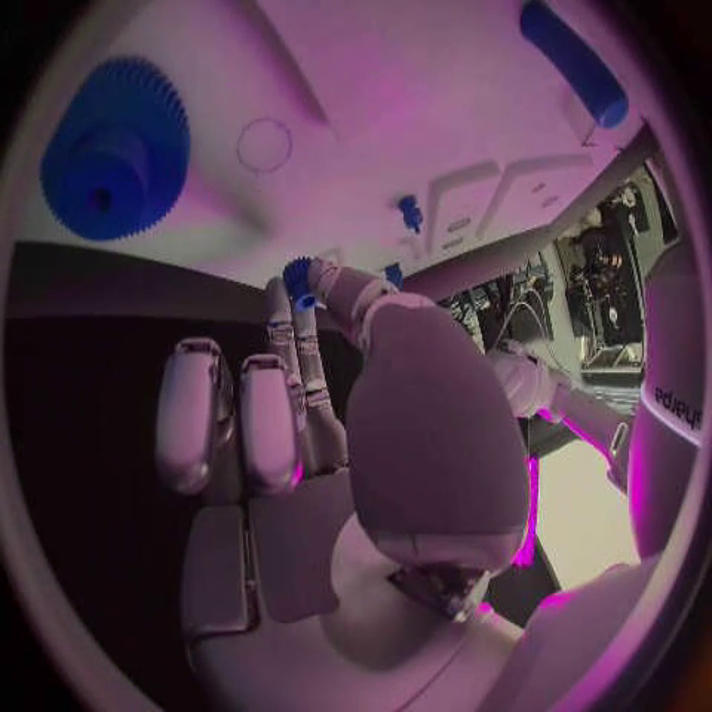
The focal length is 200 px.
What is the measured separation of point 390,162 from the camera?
3.67 inches

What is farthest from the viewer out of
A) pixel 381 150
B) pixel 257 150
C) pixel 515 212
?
pixel 515 212

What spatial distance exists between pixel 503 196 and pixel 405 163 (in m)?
0.121

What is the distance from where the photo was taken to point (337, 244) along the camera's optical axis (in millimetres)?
159

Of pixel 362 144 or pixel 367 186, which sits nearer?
pixel 362 144

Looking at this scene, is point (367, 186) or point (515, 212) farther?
point (515, 212)

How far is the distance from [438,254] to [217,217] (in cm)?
24.7

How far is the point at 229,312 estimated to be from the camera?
20.2 cm

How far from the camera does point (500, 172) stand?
0.106 m

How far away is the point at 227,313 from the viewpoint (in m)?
0.201

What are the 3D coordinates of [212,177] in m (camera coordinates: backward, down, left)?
(-0.064, -0.064, 0.062)

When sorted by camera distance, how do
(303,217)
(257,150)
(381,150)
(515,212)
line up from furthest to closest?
(515,212), (303,217), (381,150), (257,150)

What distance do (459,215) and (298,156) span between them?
0.155 meters

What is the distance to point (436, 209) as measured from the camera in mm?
145

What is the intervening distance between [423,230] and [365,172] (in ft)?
0.334

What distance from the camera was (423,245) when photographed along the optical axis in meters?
0.208

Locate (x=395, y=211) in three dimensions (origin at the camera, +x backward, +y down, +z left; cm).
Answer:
(-14.0, -9.0, -3.5)

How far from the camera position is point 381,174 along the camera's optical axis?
10.1cm

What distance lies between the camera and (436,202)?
135 millimetres

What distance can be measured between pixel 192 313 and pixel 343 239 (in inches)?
6.38

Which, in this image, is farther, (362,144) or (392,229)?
(392,229)

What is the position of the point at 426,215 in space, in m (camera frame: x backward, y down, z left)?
(-0.153, -0.098, -0.067)

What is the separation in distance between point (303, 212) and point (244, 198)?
3.9 cm
